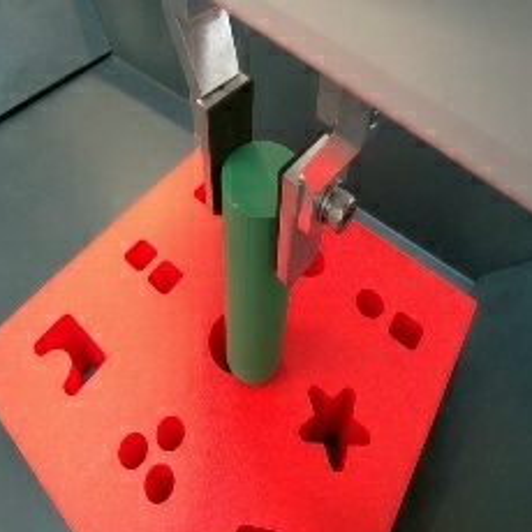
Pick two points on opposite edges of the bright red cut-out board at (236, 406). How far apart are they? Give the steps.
Real size ≈ 24.1 cm
Opposite edges: (16, 312), (407, 480)
Size in pixels = √((407 - 16)² + (480 - 312)²) = 426 px
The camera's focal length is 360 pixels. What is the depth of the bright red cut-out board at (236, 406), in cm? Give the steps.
Distance = focal length × real size / size in pixels = 360 × 24.1 / 426 = 20.4 cm
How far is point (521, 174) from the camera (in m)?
0.060
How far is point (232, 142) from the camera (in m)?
0.140
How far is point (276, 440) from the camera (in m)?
0.191
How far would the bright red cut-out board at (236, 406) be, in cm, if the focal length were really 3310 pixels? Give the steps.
Distance = focal length × real size / size in pixels = 3310 × 24.1 / 426 = 187.3 cm
